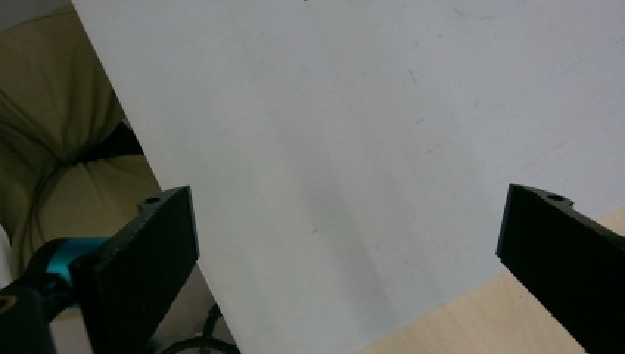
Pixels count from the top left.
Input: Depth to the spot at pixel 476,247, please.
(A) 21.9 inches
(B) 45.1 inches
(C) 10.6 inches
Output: (C) 10.6 inches
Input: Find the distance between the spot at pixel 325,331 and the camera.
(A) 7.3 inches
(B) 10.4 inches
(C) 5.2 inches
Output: (B) 10.4 inches
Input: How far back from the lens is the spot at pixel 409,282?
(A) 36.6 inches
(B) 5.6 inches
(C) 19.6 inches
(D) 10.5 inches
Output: (D) 10.5 inches
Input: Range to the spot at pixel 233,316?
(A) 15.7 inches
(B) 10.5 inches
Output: (B) 10.5 inches
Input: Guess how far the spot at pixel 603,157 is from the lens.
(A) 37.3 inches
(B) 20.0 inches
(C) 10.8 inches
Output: (C) 10.8 inches
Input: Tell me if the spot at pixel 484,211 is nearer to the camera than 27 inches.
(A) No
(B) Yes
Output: (B) Yes
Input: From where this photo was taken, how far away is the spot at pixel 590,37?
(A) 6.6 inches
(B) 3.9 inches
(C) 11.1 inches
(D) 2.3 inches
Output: (C) 11.1 inches
